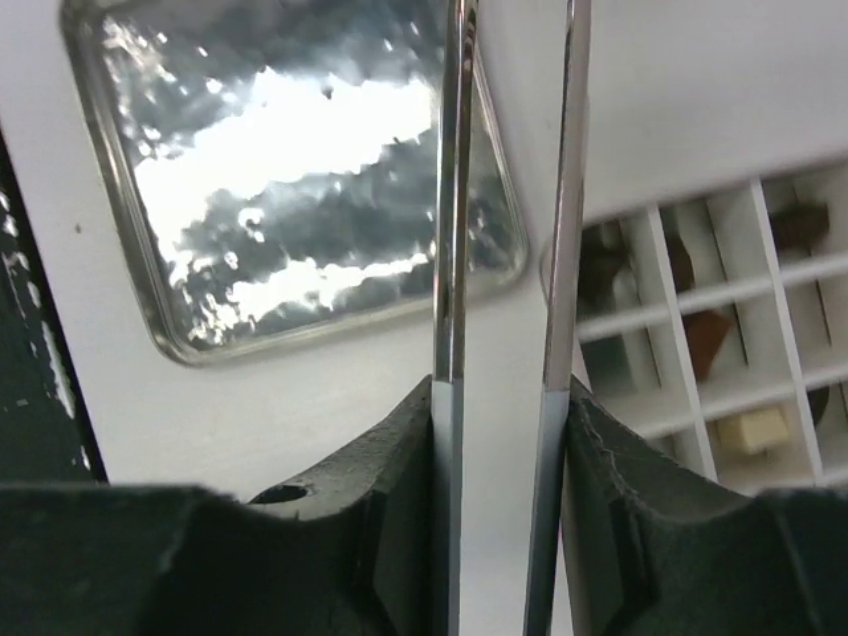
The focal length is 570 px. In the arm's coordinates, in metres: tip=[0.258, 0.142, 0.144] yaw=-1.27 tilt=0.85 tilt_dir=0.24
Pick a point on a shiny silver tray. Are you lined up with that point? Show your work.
Shiny silver tray: at (261, 100)
Where the gripper would land if lowered vertically: (485, 343)
Error right in the picture: about -0.108 m
Error up in the picture: about 0.118 m
Picture right, in the arm's axes = (cos(yaw), sin(yaw)) = (cos(-1.27), sin(-1.27)) = (0.296, -0.955)
Picture up, in the arm's axes = (-sin(yaw), cos(yaw)) = (0.955, 0.296)
Move = error right * picture right + error up * picture up = -0.108 * (0.296, -0.955) + 0.118 * (0.955, 0.296) = (0.081, 0.138) m
Goal = tip + move = (0.258, 0.142) + (0.081, 0.138) = (0.339, 0.280) m
Distance to move = sqrt(0.081^2 + 0.138^2) = 0.160 m
Lined up (within 0.02 m)? 0.160 >= 0.02, so no
